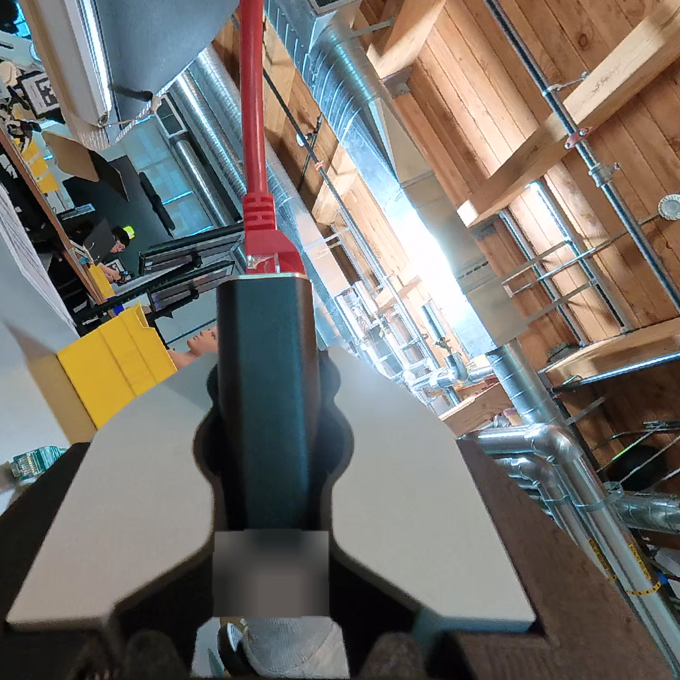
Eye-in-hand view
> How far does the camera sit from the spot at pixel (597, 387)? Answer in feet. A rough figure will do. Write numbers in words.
Twelve feet.
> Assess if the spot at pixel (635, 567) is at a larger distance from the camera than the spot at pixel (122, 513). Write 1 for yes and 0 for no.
1
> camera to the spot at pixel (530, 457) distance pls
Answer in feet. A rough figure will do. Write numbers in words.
Ten feet.
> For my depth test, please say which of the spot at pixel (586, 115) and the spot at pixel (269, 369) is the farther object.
The spot at pixel (586, 115).
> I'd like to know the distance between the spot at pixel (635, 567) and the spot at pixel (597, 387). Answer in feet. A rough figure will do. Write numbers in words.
Four feet.
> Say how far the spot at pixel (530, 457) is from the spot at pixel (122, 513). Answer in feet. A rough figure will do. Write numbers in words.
Eleven feet.
